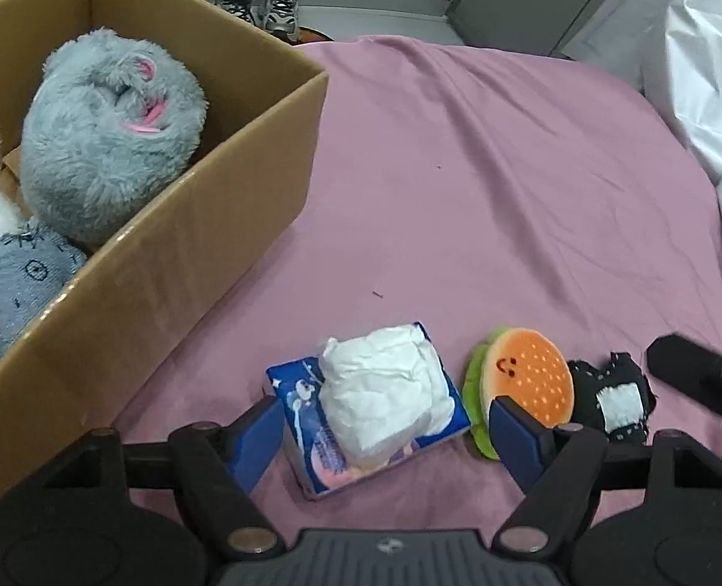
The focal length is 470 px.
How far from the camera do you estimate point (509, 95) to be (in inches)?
12.61

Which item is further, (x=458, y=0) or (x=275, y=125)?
(x=458, y=0)

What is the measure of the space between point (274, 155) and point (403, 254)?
101mm

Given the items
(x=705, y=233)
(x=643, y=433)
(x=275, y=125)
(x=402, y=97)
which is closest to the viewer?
(x=275, y=125)

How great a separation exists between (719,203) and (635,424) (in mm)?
314

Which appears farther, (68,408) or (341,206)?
(341,206)

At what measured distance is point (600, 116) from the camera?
0.358 metres

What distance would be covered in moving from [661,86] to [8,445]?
0.601m

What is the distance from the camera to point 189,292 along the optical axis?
5.42 inches

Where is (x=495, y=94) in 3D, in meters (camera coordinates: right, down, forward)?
(0.100, -0.150, 0.316)

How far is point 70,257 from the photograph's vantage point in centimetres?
15.6

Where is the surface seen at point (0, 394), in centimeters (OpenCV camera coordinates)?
(-7.5, 2.1, 7.3)

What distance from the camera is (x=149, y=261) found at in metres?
0.106

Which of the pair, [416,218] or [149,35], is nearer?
[149,35]

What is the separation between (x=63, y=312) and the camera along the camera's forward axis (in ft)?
0.274

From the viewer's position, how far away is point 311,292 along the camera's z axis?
0.662 feet

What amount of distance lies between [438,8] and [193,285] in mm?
1468

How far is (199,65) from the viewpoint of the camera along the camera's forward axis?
6.19 inches

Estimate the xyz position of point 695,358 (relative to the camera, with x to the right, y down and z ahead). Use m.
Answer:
(0.094, 0.019, 0.105)

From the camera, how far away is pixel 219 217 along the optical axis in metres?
0.128

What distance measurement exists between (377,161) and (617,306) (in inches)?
6.47

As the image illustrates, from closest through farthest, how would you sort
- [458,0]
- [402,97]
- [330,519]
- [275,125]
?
[275,125] < [330,519] < [402,97] < [458,0]

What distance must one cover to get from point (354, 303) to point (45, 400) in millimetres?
137
